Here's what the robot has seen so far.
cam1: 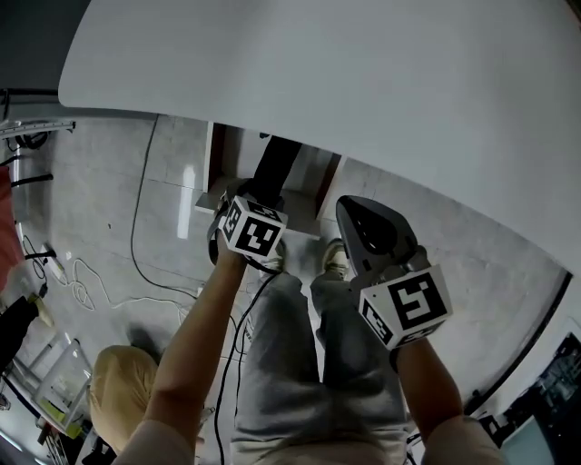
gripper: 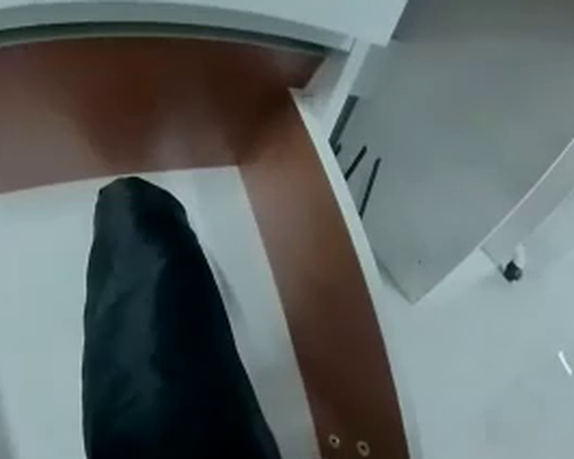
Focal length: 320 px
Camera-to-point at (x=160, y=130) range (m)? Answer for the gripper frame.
0.226 m
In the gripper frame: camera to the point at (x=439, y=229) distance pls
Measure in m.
0.689 m
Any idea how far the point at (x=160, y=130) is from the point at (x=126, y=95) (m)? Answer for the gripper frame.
0.046 m
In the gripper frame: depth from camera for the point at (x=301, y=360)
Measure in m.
0.266 m
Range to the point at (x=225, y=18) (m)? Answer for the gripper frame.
0.156 m
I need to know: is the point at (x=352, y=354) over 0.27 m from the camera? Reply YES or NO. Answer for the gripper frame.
NO
